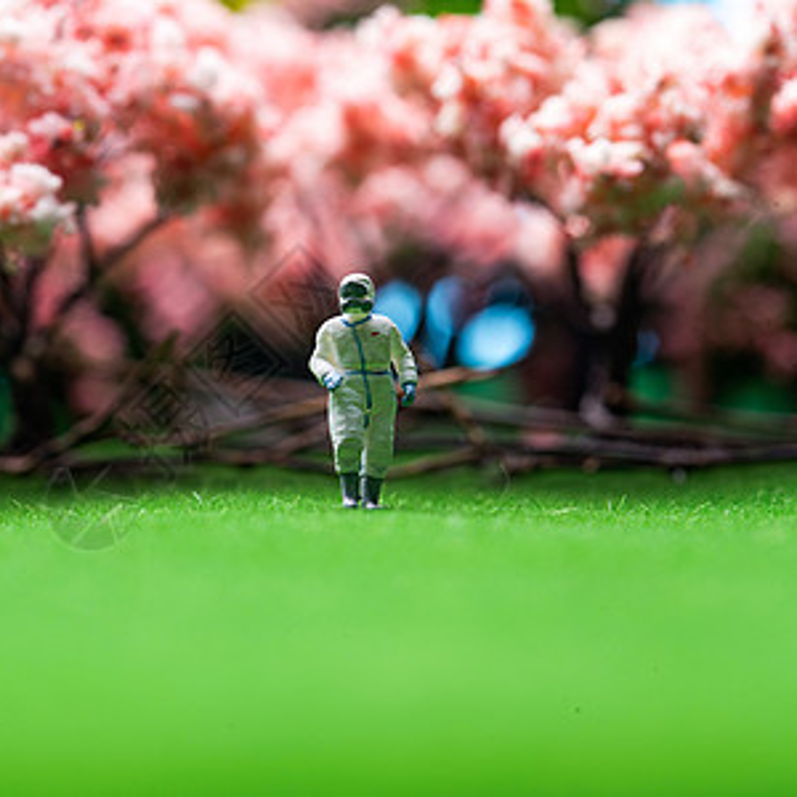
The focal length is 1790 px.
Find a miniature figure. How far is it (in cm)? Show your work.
Location: (362, 389)
Opposite edges: (359, 274), (367, 508)
Apparent size = sqrt((367 - 359)**2 + (508 - 274)**2) = 234 px
True size ~ 2.1 cm
Distance = focal length * true size / apparent size = 1790 * 2.1 / 234 = 16.1 cm
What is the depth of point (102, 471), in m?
0.188
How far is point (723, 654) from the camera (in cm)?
11.9
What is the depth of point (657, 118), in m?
0.170
